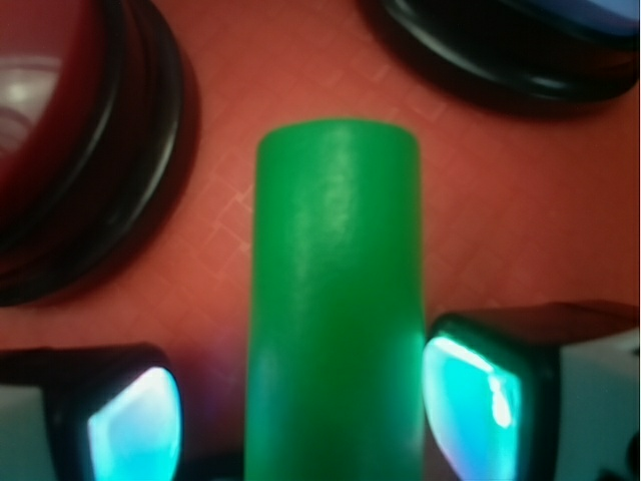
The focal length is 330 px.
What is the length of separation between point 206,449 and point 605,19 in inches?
4.59

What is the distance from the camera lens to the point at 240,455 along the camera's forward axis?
0.228 ft

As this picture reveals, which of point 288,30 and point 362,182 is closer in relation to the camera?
point 362,182

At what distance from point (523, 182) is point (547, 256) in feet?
0.060

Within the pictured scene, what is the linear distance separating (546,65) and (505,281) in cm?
4.7

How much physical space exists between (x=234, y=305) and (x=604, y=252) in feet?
0.293

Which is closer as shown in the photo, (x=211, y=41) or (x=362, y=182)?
(x=362, y=182)

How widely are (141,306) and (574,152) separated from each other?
0.362 feet

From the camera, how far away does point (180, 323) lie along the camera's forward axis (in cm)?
7.3

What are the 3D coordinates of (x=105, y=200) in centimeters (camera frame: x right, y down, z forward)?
(-3.8, -0.8, 6.1)

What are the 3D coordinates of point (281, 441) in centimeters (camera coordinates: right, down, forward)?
(-0.3, 2.7, 4.5)

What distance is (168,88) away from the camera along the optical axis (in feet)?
0.220

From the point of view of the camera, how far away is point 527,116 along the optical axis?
3.04 inches

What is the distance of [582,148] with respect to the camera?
7.7 centimetres

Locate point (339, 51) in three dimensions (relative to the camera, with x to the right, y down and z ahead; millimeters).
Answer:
(9, -48, 80)

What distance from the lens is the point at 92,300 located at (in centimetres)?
7.4

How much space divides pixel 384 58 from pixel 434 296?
0.191ft

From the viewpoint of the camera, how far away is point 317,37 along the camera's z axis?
0.080 m

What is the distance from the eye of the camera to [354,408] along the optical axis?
0.044 metres

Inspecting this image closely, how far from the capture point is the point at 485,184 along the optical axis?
0.076m

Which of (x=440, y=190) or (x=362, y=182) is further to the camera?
(x=440, y=190)
